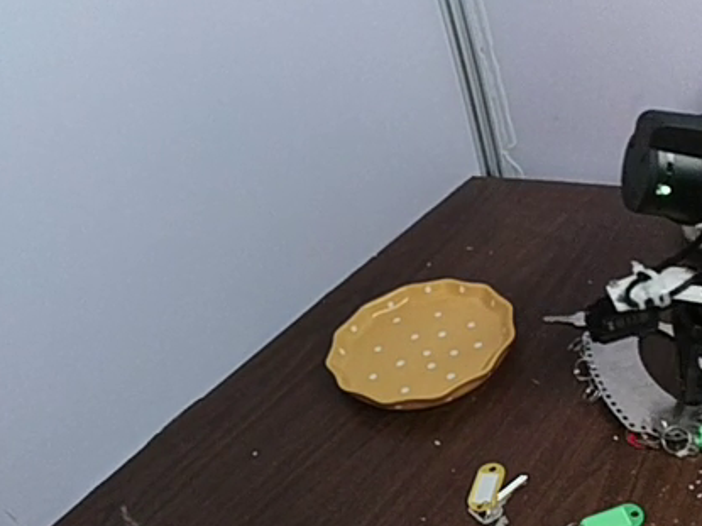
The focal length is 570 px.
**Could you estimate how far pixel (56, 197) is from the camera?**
It's about 497 mm away.

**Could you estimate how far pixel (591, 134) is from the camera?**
It's about 821 mm away.

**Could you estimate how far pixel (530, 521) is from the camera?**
It's about 368 mm away.

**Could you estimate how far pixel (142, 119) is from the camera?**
It's about 550 mm away.

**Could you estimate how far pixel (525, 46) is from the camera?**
It's about 818 mm away.

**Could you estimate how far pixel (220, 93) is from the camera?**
It's about 609 mm away.

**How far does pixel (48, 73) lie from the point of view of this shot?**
474 mm or so.

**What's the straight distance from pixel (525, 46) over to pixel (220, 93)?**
About 488 mm.

